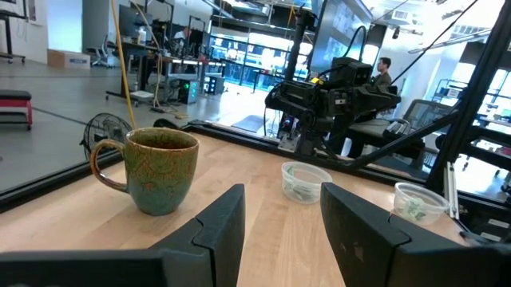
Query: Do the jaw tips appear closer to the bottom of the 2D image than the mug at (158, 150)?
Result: yes
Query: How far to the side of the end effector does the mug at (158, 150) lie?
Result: left: 14.2cm
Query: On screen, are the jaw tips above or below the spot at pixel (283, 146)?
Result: below
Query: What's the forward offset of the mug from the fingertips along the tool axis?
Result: 22.2cm
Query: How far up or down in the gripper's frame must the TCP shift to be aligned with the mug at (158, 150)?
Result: down: 6.6cm
